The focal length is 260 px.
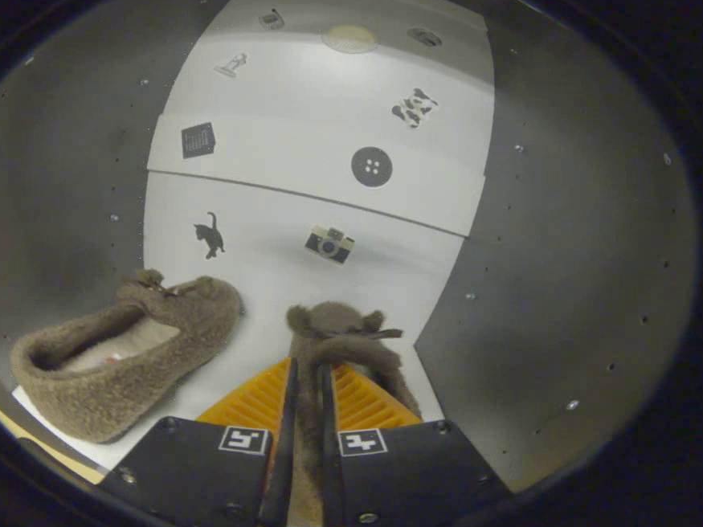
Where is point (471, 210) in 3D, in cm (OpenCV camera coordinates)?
(12.4, -6.0, 23.8)

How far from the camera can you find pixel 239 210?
0.223 metres

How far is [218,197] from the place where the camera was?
0.710ft

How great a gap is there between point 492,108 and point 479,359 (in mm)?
288

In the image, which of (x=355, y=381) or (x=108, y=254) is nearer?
(x=355, y=381)

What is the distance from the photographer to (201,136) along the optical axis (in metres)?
0.191

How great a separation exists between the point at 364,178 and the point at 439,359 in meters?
0.214

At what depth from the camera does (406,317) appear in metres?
0.276

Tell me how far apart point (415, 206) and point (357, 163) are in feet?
0.231

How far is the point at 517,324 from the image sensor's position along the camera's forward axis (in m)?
0.157

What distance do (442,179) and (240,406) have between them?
0.832 feet

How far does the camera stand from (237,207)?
8.74 inches

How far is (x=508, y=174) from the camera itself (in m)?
0.192

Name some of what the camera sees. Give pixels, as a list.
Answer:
- fuzzy brown slipper [344,338]
- shoe cabinet [55,182]

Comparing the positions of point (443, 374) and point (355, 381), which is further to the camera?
point (443, 374)

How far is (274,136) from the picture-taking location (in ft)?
0.659

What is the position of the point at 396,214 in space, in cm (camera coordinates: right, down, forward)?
(4.3, -5.1, 23.6)
